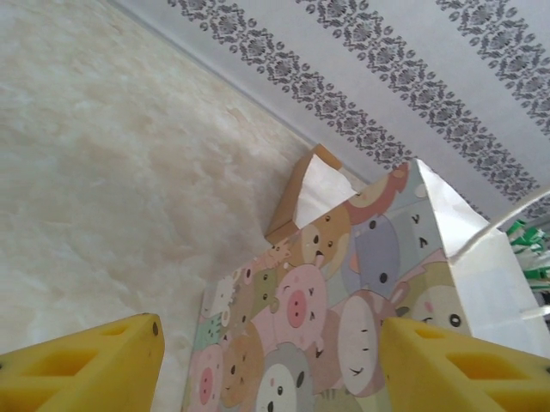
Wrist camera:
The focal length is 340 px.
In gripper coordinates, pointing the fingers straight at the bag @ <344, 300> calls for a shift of 43 mm right and 67 mm down.
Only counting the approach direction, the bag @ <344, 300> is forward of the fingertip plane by 89 mm.
